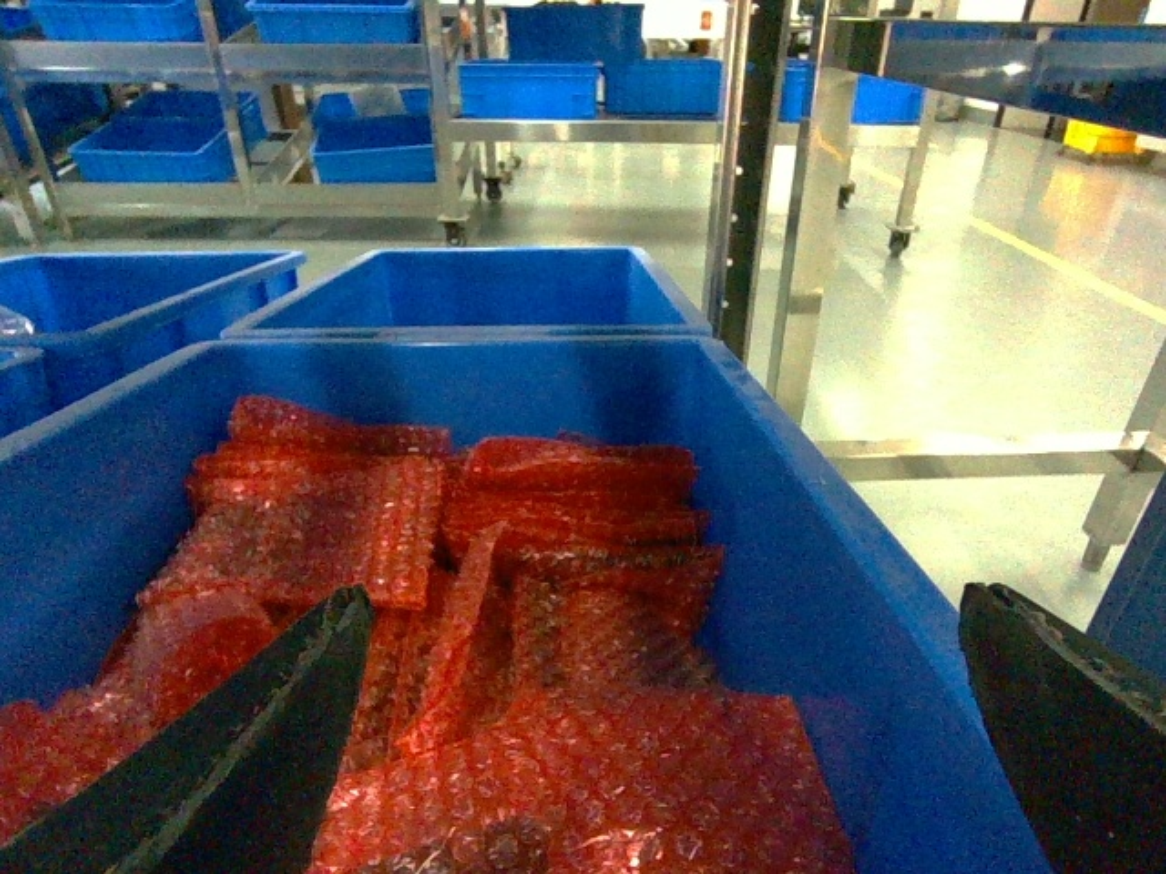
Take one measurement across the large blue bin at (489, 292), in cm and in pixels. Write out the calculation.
Physical size: about 34.6 cm
Endpoints: (288, 295), (680, 291)
Size in the image = sqrt((680 - 288)^2 + (295 - 291)^2) = 392 px
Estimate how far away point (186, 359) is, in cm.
43.1
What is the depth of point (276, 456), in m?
0.432
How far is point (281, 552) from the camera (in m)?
0.363
